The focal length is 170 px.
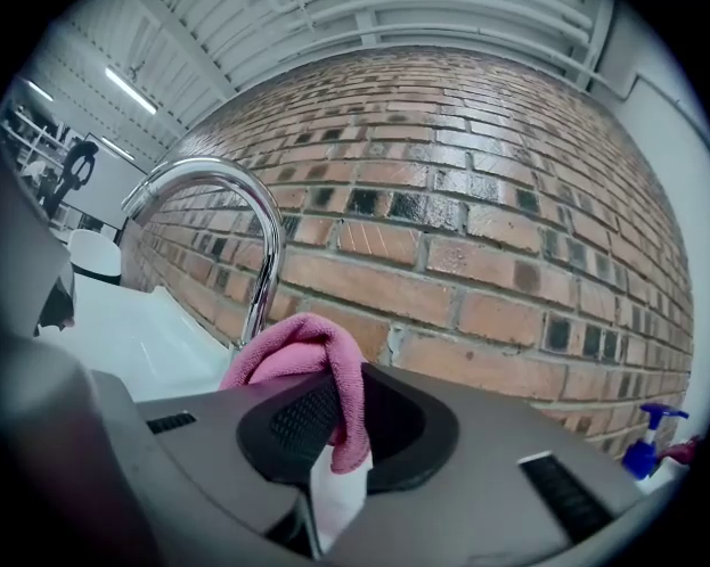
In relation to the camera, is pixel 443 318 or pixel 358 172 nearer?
pixel 443 318

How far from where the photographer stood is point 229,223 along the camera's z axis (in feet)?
1.05

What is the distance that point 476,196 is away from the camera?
20.2 centimetres

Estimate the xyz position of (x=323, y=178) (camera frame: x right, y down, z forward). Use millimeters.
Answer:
(-57, -189, 276)

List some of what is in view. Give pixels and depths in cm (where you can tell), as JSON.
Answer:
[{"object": "faucet", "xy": [270, 243], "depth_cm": 15.6}, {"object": "cloth", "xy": [300, 352]}]

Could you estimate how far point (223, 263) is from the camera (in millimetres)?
297

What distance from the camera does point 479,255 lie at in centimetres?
18.7

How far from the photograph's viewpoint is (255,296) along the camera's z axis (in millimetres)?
160

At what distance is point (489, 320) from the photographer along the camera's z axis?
0.556 ft

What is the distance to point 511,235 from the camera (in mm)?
180

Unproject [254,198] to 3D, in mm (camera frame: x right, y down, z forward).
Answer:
(-88, -74, 129)

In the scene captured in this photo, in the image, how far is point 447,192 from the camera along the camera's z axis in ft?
0.70

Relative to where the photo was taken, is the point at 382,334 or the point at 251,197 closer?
the point at 251,197

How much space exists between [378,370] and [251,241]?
0.31 metres

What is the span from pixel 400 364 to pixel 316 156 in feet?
1.29

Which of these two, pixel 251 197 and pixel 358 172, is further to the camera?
pixel 358 172

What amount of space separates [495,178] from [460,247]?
147 mm

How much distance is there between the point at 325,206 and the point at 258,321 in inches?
7.80
